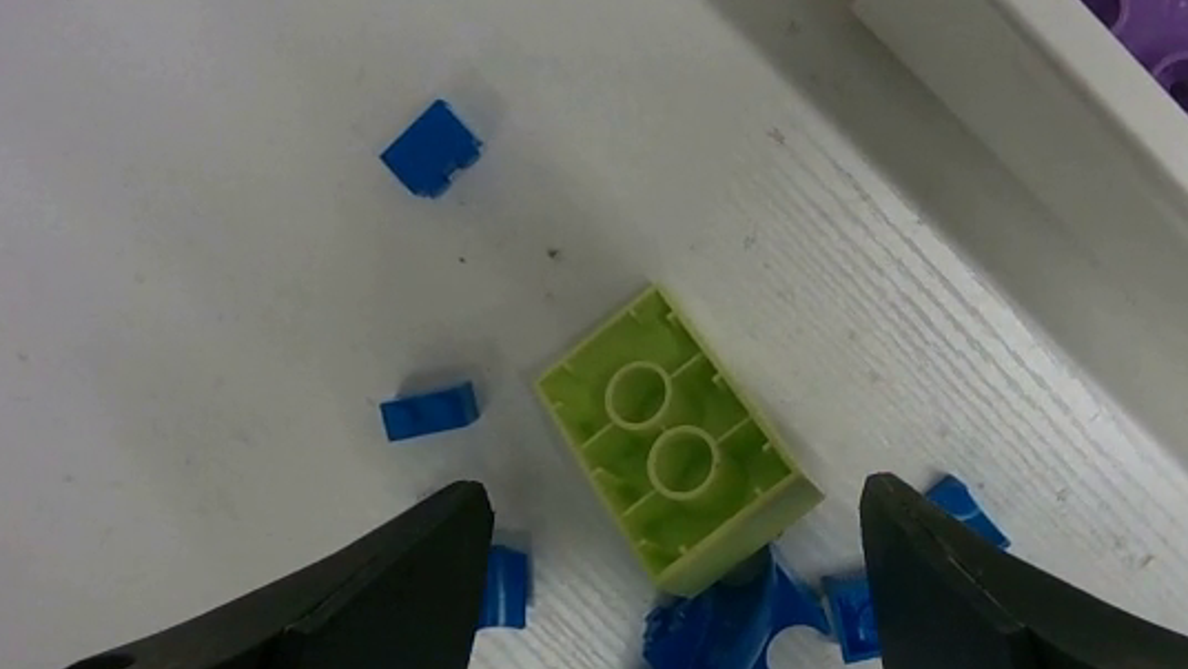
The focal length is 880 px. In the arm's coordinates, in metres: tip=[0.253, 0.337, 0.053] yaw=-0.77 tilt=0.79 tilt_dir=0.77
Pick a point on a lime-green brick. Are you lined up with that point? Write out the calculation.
Lime-green brick: pixel (688, 466)
Where the gripper would land if lowered vertically: (674, 490)
Gap right in the picture: about 0.002 m
Gap up in the picture: about 0.004 m
Picture right, in the arm's axes = (cos(yaw), sin(yaw)) = (cos(-0.77), sin(-0.77)) = (0.718, -0.696)
Picture up, in the arm's axes = (-sin(yaw), cos(yaw)) = (0.696, 0.718)
Move = gap right * picture right + gap up * picture up = 0.002 * (0.718, -0.696) + 0.004 * (0.696, 0.718) = (0.004, 0.001) m
Goal = tip + move = (0.253, 0.337) + (0.004, 0.001) = (0.257, 0.338) m
Length of the move = sqrt(0.004^2 + 0.001^2) = 0.004 m
Lined up (within 0.02 m)? 0.004 < 0.02, so yes
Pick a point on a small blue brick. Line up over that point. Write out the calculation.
Small blue brick: pixel (437, 145)
Where the gripper would land if lowered vertically: (674, 490)
Gap right in the picture: about -0.043 m
Gap up in the picture: about 0.061 m
Picture right, in the arm's axes = (cos(yaw), sin(yaw)) = (cos(-0.77), sin(-0.77)) = (0.718, -0.696)
Picture up, in the arm's axes = (-sin(yaw), cos(yaw)) = (0.696, 0.718)
Move = gap right * picture right + gap up * picture up = -0.043 * (0.718, -0.696) + 0.061 * (0.696, 0.718) = (0.012, 0.074) m
Goal = tip + move = (0.253, 0.337) + (0.012, 0.074) = (0.265, 0.411) m
Length of the move = sqrt(0.012^2 + 0.074^2) = 0.075 m
Already lined up (within 0.02 m)? 0.075 >= 0.02, so no
